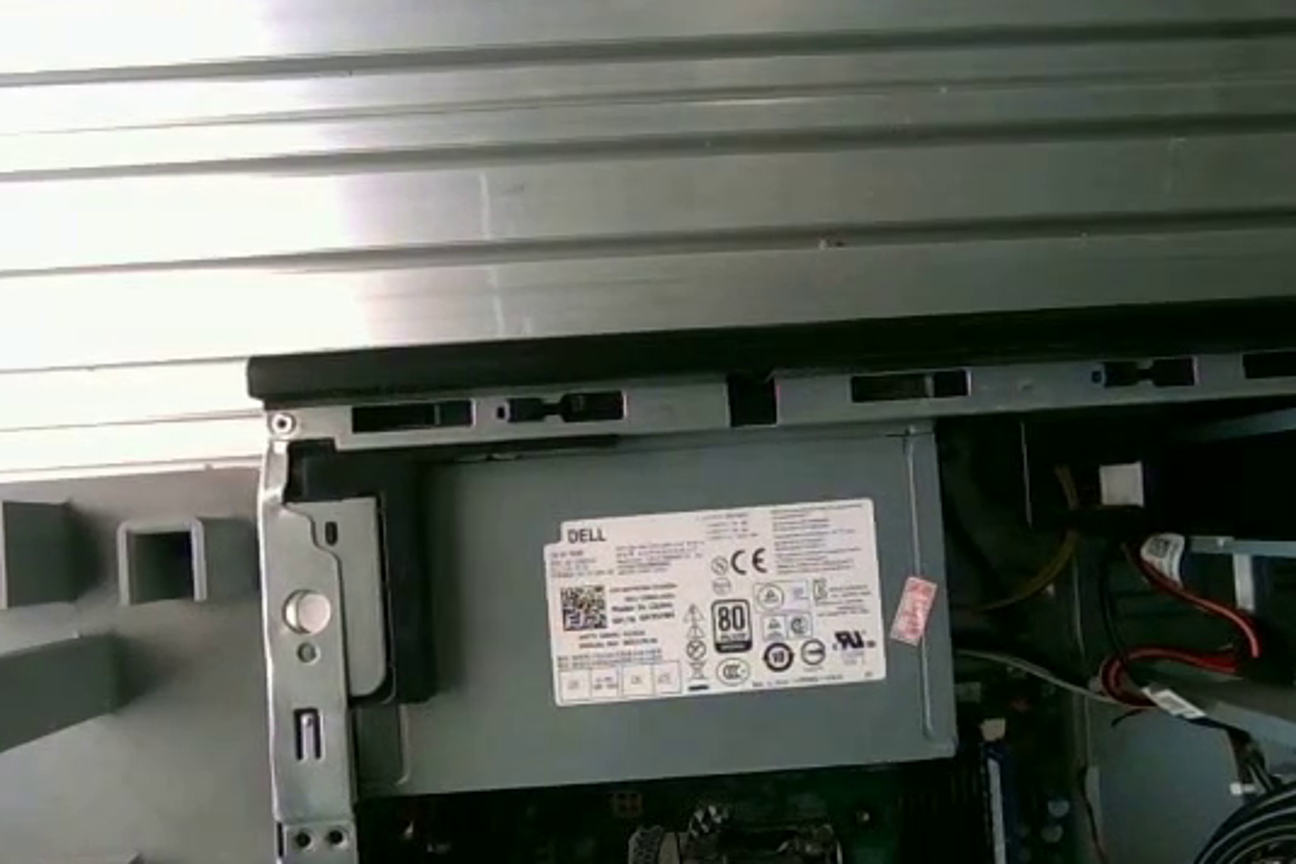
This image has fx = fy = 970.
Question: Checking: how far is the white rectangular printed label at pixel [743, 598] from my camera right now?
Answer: About 22.4cm.

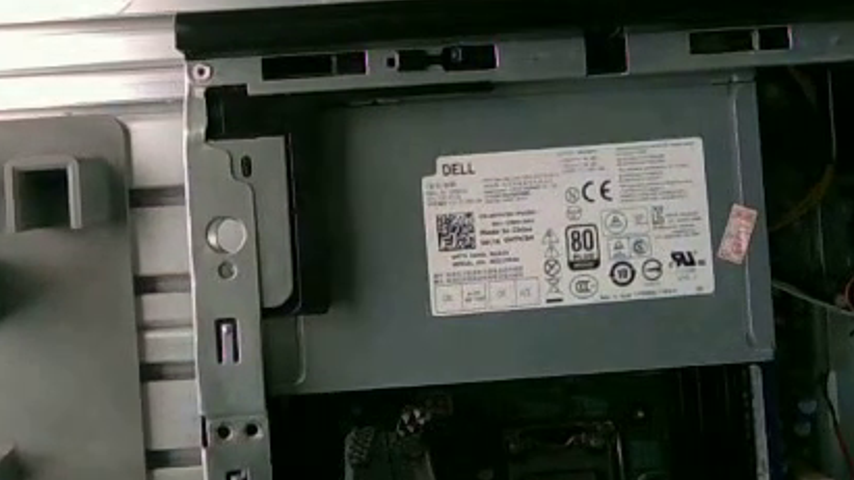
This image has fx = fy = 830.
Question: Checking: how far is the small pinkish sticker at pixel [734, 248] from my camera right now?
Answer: About 22.2cm.

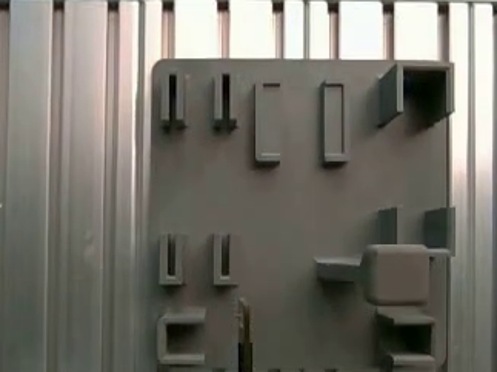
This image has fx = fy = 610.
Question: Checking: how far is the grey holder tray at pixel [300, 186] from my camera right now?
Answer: About 42.7cm.

